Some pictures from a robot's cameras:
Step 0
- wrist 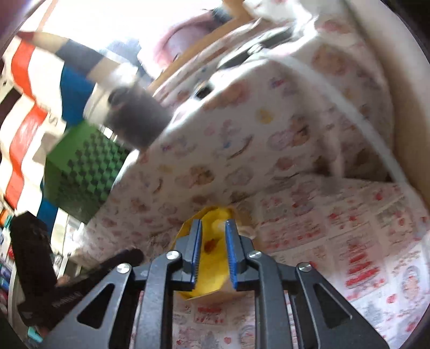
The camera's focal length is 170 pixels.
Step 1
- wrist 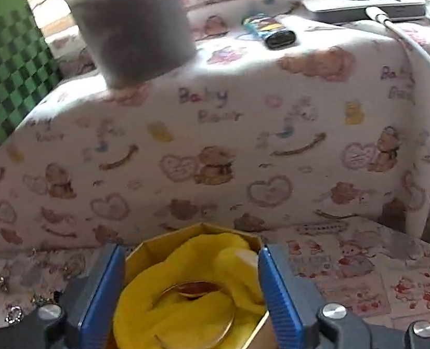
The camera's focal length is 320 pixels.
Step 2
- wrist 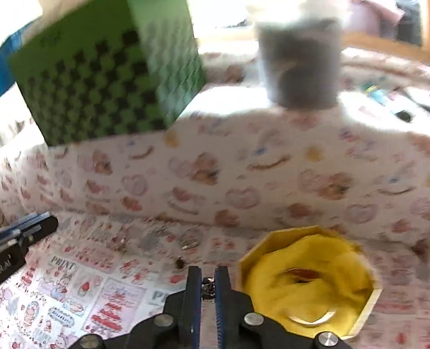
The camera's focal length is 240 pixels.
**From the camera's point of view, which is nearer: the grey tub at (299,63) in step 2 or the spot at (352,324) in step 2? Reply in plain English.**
Of the grey tub at (299,63) in step 2 and the spot at (352,324) in step 2, nearest the camera position is the spot at (352,324) in step 2.

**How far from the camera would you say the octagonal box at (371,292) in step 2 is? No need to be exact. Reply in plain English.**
Seen from the camera, the octagonal box at (371,292) in step 2 lies at a depth of 15 centimeters.

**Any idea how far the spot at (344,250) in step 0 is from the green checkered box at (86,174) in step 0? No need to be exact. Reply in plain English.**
The Euclidean distance from the spot at (344,250) in step 0 to the green checkered box at (86,174) in step 0 measures 36 centimeters.

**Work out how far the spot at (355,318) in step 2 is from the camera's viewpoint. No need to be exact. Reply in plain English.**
Measured from the camera, the spot at (355,318) in step 2 is 14 centimeters away.

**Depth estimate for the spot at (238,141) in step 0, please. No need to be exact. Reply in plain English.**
From where the picture was taken, the spot at (238,141) in step 0 is about 17 centimeters away.

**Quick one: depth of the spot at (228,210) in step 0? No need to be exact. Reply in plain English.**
Looking through the camera, the spot at (228,210) in step 0 is about 19 centimeters away.

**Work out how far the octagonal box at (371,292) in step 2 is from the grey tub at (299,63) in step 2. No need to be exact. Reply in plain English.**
The octagonal box at (371,292) in step 2 and the grey tub at (299,63) in step 2 sit about 20 centimeters from each other.

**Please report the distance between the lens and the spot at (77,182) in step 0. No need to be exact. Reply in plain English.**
From the lens, the spot at (77,182) in step 0 is about 19 centimeters away.

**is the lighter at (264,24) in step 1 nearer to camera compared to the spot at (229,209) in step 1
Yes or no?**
Yes.

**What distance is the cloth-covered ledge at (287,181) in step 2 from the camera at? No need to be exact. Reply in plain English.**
Seen from the camera, the cloth-covered ledge at (287,181) in step 2 lies at a depth of 23 centimeters.

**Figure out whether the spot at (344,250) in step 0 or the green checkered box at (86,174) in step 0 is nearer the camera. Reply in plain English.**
Of the green checkered box at (86,174) in step 0 and the spot at (344,250) in step 0, nearest the camera position is the spot at (344,250) in step 0.

